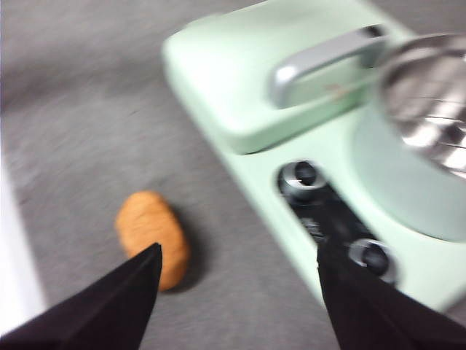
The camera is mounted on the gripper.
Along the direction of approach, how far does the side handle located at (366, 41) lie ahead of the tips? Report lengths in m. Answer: 0.214
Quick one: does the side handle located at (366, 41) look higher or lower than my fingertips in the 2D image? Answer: higher
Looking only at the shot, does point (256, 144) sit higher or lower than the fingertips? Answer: higher
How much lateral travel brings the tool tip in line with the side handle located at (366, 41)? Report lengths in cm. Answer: 11.4 right
